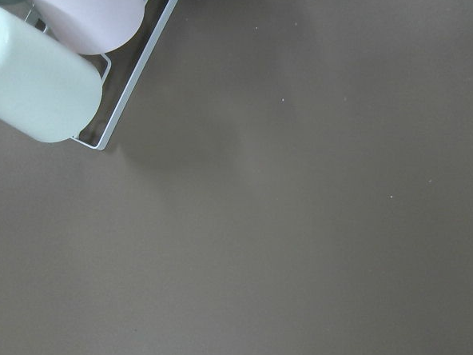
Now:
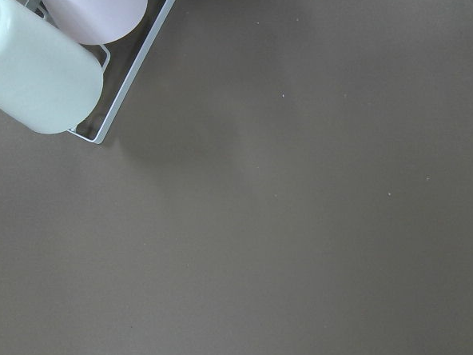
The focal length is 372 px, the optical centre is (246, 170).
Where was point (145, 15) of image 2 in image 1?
[145, 22]
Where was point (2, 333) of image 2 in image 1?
[11, 337]
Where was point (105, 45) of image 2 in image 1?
[105, 54]
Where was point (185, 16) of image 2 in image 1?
[184, 22]
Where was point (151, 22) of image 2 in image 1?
[151, 29]
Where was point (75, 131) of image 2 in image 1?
[78, 138]
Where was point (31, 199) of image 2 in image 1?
[36, 206]
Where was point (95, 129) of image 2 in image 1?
[97, 135]
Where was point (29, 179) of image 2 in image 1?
[34, 186]
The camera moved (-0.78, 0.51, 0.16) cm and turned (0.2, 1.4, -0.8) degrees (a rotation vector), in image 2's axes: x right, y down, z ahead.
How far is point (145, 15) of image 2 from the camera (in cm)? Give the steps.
Same point in image 1: (145, 22)
Lens distortion: small
Corrected for the turn = (145, 22) rotated by (-0.2, -1.4, 0.8) degrees = (137, 21)
Shift in x = 137 − 145 = -8 px, too small to triangulate
Depth by eye ≈ 35.6 cm
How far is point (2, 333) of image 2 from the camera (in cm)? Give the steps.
Same point in image 1: (11, 337)
Lens distortion: small
Corrected for the turn = (11, 337) rotated by (-0.2, -1.4, 0.8) degrees = (-5, 338)
Shift in x = -5 − 2 = -7 px, too small to triangulate
Depth by eye ≈ 35.0 cm
